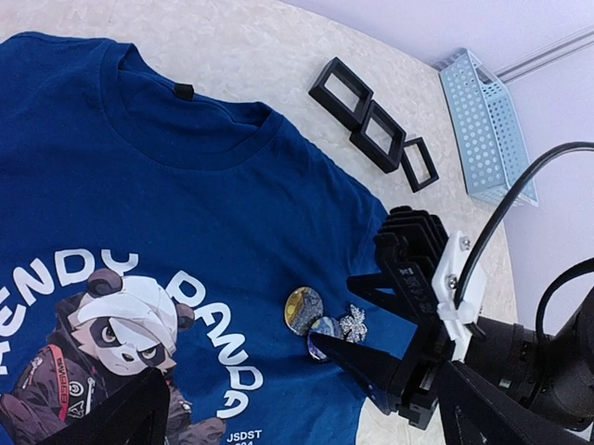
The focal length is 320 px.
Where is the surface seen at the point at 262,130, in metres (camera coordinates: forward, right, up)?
(0.293, -0.031, 0.083)

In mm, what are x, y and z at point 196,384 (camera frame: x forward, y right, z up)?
(218, -76, -125)

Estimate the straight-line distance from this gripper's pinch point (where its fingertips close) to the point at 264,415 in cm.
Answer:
19.0

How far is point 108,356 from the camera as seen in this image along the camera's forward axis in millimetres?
188

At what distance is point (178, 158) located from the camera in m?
0.253

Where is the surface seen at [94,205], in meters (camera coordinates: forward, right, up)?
(0.208, -0.148, 0.011)

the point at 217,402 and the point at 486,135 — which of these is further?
the point at 486,135

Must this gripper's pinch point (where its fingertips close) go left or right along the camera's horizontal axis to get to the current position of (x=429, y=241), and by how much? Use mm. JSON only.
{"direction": "right", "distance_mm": 60}

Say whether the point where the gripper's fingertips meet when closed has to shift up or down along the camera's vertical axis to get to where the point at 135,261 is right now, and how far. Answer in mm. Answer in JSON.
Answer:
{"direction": "up", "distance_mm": 22}

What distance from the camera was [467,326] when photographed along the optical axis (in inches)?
5.90

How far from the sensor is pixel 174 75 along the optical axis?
264mm

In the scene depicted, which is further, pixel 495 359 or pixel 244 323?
pixel 244 323

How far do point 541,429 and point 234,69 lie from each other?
13.54 inches

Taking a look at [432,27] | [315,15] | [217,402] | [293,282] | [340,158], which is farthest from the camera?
[432,27]

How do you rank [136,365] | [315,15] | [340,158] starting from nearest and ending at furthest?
[136,365]
[340,158]
[315,15]

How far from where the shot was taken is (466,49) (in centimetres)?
51.3

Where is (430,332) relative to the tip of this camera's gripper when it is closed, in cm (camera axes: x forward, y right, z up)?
(8.4, 8.1, -1.5)

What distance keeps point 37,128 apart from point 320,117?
0.284 m

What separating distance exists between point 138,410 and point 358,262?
285 mm

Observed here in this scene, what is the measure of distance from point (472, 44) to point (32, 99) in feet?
2.239

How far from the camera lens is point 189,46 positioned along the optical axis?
277 millimetres

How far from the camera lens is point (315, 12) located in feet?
1.343

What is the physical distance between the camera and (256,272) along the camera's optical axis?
0.890ft

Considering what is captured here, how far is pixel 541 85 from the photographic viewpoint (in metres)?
0.547

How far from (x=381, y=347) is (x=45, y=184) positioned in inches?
13.92

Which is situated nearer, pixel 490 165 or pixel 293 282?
pixel 293 282

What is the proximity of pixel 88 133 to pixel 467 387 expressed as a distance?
27.7cm
